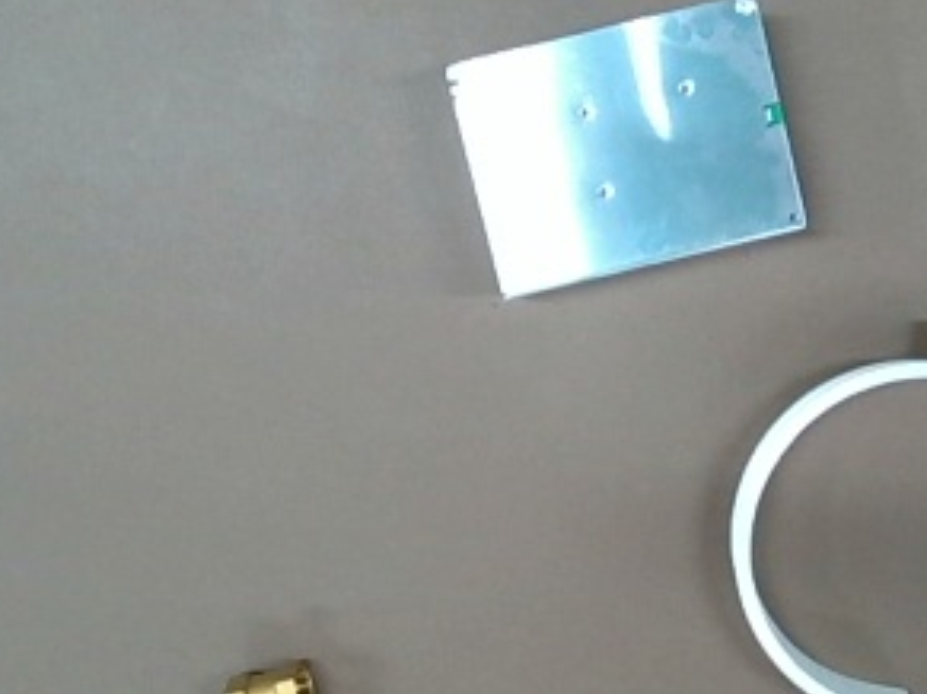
Edge to edge, how wide is the silver plate at x=629, y=141?
12.9 cm
